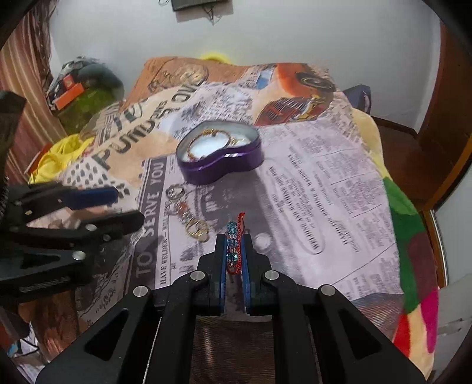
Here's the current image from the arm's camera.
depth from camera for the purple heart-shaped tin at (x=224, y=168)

Roughly 20.2 centimetres.

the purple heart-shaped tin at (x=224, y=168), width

Roughly 9.7 centimetres.

